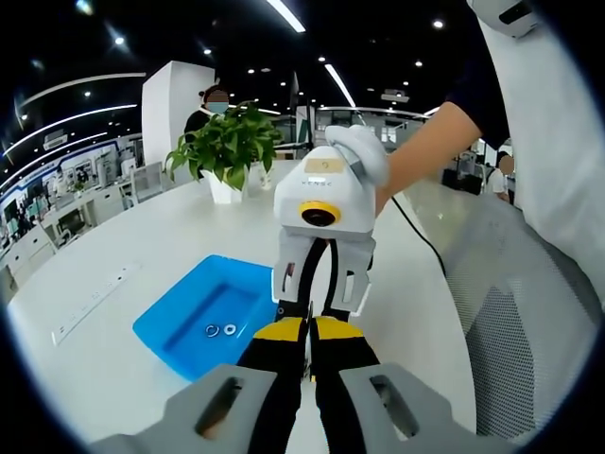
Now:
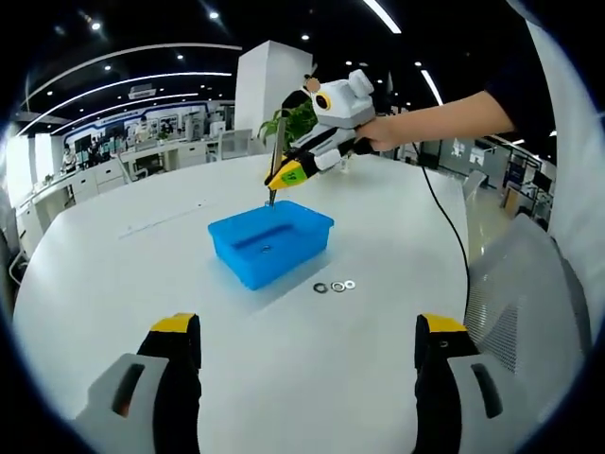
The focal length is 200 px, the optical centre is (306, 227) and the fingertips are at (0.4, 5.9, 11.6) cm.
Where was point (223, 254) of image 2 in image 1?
[161, 357]
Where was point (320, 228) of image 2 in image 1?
[264, 283]
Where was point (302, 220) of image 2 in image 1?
[237, 275]
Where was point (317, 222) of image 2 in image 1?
[256, 274]
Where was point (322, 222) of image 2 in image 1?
[263, 273]
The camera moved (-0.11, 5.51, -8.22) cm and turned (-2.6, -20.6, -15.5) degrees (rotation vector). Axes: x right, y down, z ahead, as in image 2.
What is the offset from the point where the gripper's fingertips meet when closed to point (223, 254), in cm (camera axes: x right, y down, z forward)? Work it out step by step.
Same point in image 1: (161, 357)
Lens distortion: too large to triangulate
Depth ≈ 26.4 cm
Right of the camera ≈ -11.7 cm
Down from the camera ≈ 3.8 cm
From the fingertips = (right, down, depth) − fingertips = (-11.7, 3.8, 26.4) − (0.4, 5.9, 11.6) = (-12.1, -2.1, 14.8) cm
If I closed now, would that point be between the fingertips? no
